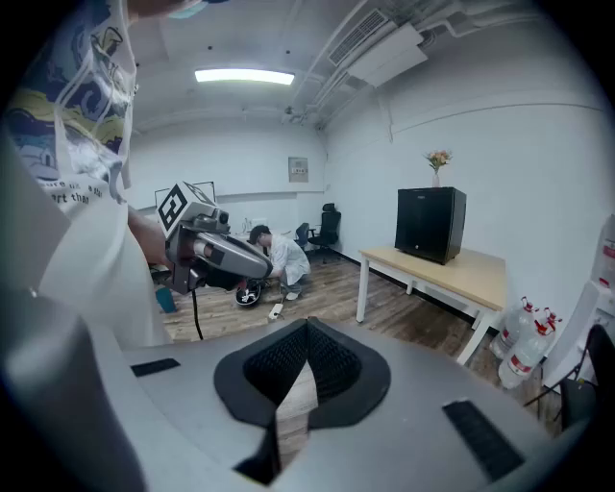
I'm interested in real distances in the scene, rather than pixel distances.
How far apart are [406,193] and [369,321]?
1206mm

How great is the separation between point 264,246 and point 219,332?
1059 mm

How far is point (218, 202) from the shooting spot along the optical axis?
2.47m

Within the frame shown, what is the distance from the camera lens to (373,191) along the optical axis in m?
2.12

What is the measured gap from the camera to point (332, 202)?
3178 millimetres

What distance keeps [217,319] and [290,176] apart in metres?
2.86

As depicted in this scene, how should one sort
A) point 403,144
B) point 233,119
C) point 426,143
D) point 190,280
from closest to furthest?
point 190,280 < point 426,143 < point 403,144 < point 233,119

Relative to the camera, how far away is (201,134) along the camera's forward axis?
2.01 meters

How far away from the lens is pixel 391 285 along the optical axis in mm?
1904

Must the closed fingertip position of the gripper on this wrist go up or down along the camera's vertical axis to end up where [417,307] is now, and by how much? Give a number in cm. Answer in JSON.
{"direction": "down", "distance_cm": 63.8}

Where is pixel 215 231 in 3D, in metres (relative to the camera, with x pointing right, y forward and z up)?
(-0.125, 0.176, 0.022)

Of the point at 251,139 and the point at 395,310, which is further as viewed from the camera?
the point at 251,139

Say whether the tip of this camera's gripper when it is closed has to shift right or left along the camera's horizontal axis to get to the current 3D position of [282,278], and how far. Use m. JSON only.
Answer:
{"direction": "left", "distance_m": 0.294}

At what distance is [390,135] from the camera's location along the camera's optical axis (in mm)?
1567

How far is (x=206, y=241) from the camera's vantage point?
0.15 meters

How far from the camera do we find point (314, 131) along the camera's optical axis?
2852 millimetres

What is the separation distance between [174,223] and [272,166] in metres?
3.12

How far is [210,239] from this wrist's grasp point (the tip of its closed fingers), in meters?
0.13

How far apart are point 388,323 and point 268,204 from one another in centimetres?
284.5

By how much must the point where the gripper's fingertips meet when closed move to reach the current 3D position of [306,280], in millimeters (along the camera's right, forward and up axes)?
(-39, 2157, -464)

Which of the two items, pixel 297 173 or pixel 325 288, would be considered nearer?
pixel 325 288

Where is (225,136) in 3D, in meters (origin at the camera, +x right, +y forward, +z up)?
(-1.634, 2.213, 2.161)

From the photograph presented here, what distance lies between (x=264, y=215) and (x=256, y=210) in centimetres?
20.3

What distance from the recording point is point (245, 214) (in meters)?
2.74

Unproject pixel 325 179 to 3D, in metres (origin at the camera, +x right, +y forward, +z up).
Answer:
(0.383, 3.236, 1.607)

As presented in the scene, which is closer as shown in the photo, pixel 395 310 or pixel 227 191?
pixel 395 310

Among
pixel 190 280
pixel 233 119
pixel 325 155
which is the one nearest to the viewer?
pixel 190 280
